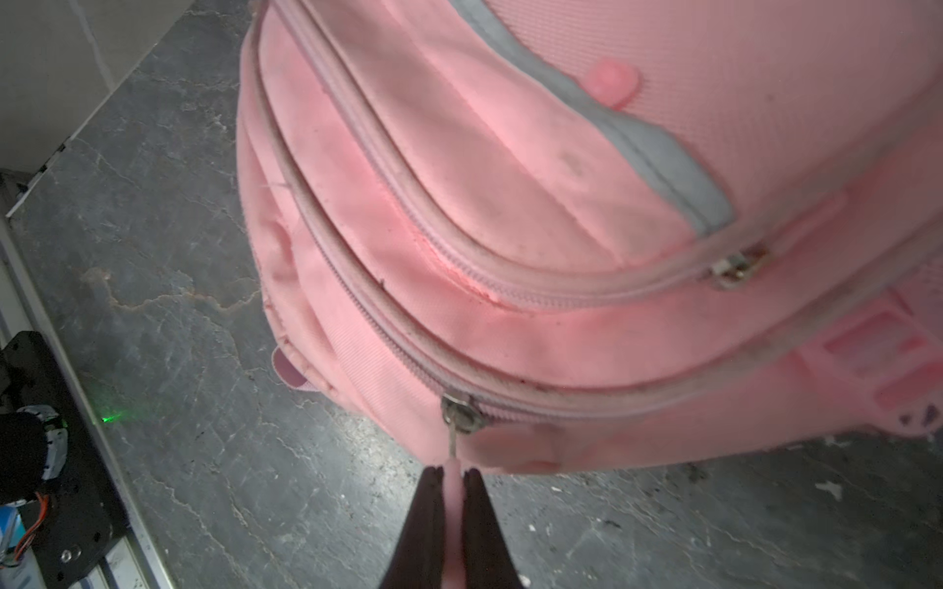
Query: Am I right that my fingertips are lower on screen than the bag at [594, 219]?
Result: Yes.
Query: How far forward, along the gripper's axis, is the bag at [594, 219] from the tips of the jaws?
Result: 27 mm.
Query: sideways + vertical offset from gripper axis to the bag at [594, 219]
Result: 39 mm to the right and 64 mm up.
